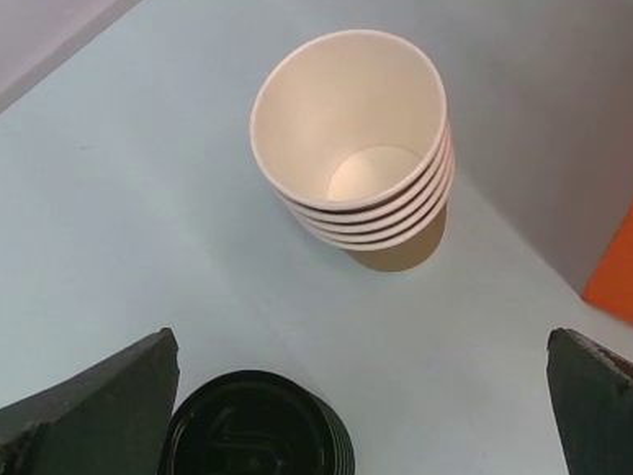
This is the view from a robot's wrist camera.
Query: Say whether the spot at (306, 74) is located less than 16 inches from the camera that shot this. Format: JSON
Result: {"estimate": true}
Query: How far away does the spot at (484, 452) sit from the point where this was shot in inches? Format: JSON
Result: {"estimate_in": 13.7}
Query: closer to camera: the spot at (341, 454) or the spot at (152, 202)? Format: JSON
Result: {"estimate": "spot at (341, 454)"}
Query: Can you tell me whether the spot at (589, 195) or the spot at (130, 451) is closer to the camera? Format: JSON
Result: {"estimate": "spot at (130, 451)"}
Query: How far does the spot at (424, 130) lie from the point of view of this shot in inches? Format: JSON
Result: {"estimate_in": 12.9}
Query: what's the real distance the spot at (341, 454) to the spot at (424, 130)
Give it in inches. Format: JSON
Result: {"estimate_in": 6.7}
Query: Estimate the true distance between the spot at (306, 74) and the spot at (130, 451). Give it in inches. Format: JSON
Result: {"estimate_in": 8.9}
